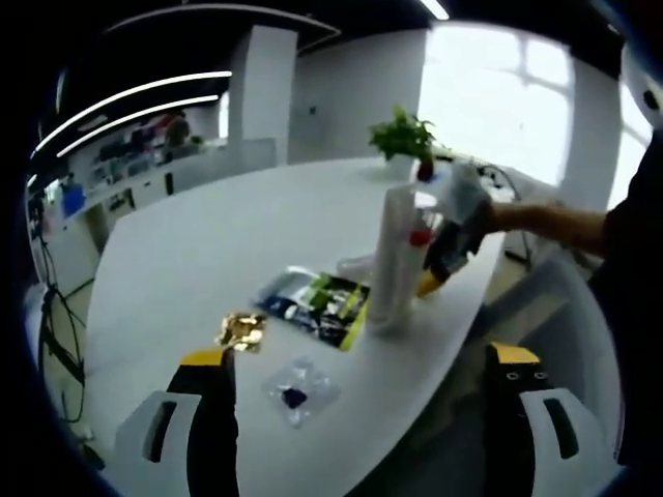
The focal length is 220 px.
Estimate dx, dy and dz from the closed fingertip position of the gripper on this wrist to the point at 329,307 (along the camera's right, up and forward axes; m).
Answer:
(-0.028, -0.022, 0.177)

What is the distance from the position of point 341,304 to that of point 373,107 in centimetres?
272.8

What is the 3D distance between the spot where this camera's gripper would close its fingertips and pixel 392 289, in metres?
0.112

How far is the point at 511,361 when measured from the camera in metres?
0.075

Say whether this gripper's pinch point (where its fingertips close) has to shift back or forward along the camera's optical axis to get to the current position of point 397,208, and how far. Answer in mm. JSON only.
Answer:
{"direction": "forward", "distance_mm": 52}

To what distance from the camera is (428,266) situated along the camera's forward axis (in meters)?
0.348

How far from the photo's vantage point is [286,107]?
2.259 meters

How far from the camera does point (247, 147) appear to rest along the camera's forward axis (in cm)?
154.6

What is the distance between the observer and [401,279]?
0.761ft

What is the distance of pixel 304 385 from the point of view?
201mm

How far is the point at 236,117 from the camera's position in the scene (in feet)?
6.491

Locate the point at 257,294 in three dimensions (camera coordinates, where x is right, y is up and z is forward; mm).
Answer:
(-144, -60, 311)

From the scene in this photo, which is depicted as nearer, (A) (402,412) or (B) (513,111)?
(A) (402,412)

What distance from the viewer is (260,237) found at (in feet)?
1.502

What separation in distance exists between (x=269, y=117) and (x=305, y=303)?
2754 mm

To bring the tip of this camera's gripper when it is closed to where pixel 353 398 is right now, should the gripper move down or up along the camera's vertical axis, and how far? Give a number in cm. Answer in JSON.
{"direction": "down", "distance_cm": 9.9}

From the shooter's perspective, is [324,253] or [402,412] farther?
[324,253]

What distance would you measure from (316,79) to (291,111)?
0.690m

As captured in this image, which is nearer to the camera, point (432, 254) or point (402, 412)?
point (402, 412)

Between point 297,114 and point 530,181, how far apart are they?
3.258 meters

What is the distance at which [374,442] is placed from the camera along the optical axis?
0.153 meters

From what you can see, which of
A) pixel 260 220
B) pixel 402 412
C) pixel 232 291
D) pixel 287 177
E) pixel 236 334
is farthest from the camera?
pixel 287 177

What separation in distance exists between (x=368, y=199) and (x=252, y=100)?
2.324 m

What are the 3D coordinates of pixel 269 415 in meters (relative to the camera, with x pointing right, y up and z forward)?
(-0.083, -0.161, 0.166)

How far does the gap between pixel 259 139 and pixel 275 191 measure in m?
1.283

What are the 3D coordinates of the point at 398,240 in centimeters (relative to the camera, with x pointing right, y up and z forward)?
(4.1, 1.3, 19.4)

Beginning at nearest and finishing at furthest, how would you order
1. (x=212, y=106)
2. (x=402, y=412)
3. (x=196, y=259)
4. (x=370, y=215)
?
1. (x=402, y=412)
2. (x=196, y=259)
3. (x=370, y=215)
4. (x=212, y=106)
